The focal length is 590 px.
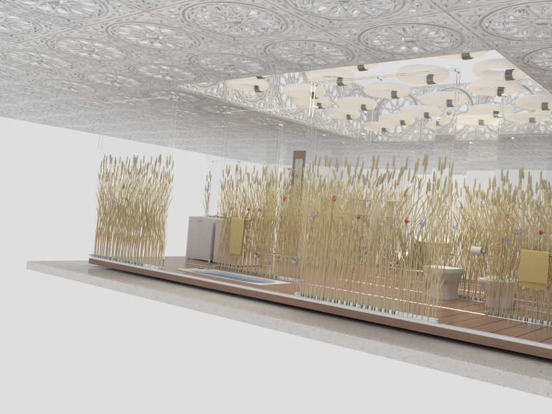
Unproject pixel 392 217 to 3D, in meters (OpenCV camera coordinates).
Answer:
(1.26, 0.11, 6.48)

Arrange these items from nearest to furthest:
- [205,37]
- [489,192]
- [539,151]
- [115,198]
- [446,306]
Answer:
[205,37], [539,151], [446,306], [489,192], [115,198]

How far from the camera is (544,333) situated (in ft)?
20.1

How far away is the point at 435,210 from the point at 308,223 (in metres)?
1.58

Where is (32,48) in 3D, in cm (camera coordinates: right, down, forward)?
(-309, -201, 742)

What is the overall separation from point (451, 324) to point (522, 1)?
3131 mm

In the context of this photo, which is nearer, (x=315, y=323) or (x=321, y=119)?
(x=315, y=323)

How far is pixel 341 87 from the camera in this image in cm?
698

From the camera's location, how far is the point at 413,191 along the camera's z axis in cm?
635

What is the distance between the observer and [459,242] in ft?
28.1

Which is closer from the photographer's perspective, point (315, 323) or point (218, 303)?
point (315, 323)

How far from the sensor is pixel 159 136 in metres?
8.95

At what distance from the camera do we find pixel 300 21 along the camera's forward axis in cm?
562

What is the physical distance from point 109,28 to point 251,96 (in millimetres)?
4515

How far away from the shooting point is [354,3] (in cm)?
506

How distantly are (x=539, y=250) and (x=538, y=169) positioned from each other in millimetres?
898

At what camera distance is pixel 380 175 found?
6.60 metres

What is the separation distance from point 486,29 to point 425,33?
21.4 inches

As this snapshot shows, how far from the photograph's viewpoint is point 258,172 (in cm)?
932

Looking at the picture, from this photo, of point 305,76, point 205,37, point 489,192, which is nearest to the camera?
point 205,37

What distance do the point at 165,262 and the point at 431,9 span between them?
21.2 ft

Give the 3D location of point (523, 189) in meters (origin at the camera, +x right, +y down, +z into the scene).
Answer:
(2.81, -0.20, 6.88)

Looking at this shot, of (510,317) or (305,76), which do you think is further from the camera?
(305,76)
